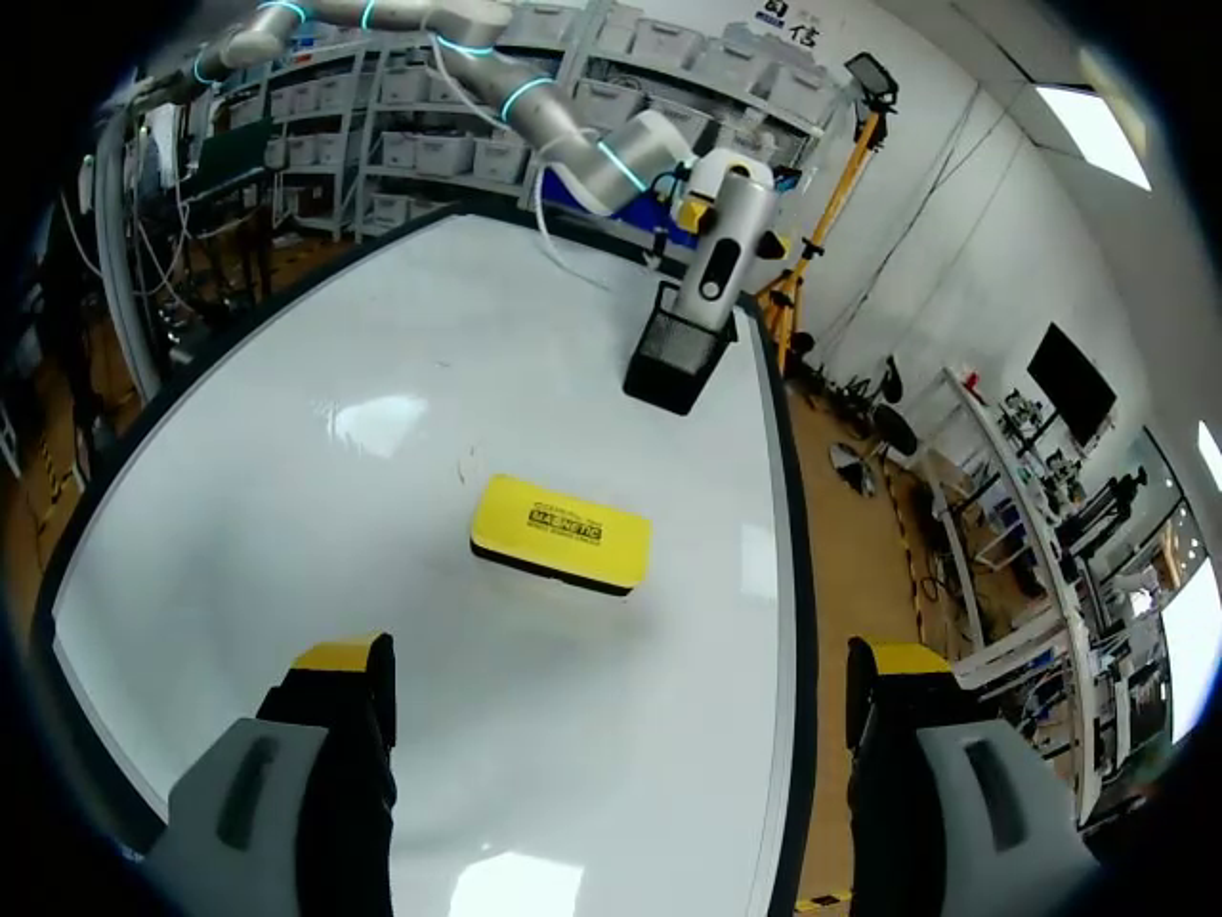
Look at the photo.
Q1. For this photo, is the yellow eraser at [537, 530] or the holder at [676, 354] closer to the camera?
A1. The yellow eraser

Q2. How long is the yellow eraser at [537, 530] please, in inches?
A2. 4.2 in

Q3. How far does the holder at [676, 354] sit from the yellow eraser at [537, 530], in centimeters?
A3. 20.2 cm

